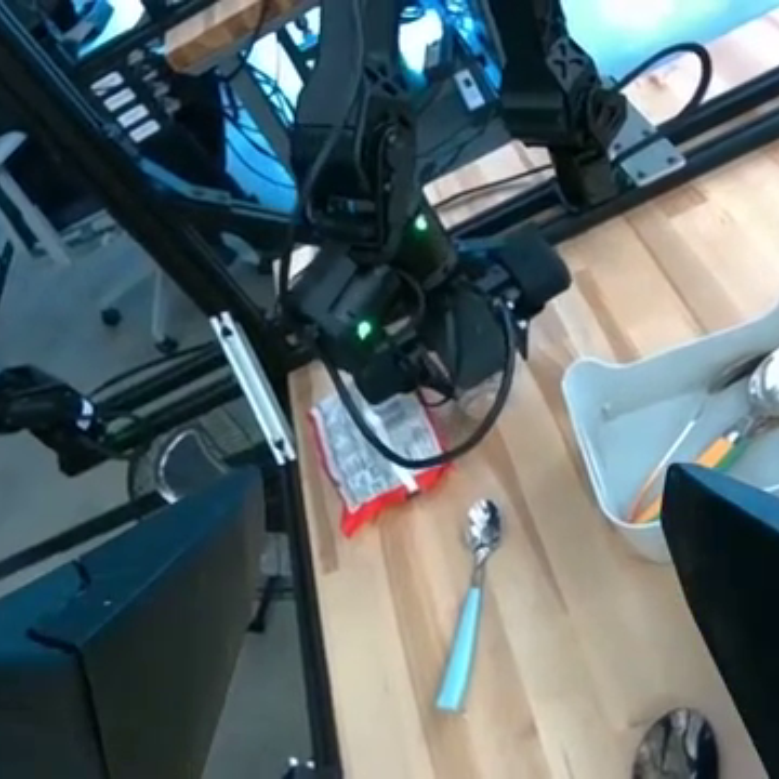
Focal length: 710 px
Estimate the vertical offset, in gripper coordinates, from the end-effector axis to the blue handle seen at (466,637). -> down 29.0 cm
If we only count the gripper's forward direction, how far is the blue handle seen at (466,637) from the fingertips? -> 30.8 cm
